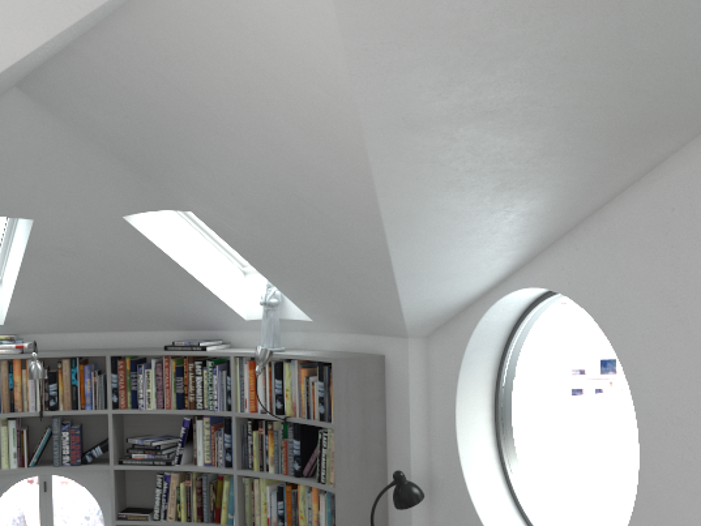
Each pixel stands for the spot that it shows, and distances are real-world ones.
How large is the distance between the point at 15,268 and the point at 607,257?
12.7ft

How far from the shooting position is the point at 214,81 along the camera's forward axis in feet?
14.5

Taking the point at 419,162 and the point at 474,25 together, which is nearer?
the point at 474,25

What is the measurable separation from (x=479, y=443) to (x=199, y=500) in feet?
6.88

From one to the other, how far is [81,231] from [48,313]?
1.04 m

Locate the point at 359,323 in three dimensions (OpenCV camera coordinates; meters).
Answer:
(0.05, 0.36, 6.92)

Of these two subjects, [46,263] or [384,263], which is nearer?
[384,263]

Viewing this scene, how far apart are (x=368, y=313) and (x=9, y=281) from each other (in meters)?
2.53

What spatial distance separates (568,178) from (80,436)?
416 centimetres

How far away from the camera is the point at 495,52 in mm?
3871

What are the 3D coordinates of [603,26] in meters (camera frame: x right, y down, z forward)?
(0.82, -0.76, 3.87)

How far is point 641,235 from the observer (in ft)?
17.0

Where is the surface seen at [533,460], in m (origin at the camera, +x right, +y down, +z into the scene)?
(3.69, 4.00, 23.63)

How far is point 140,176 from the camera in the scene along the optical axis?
6.27 m

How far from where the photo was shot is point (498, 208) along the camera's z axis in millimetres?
5131

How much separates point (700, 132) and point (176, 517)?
14.6 ft

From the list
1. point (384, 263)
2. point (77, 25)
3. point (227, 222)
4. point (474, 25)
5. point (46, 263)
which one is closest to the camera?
point (77, 25)

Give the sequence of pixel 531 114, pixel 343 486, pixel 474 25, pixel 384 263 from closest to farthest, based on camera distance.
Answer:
pixel 474 25, pixel 531 114, pixel 384 263, pixel 343 486

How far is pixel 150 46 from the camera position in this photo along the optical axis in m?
4.41

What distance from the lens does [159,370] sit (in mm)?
7647

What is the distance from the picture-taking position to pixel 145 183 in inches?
249

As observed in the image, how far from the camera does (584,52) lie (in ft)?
13.2
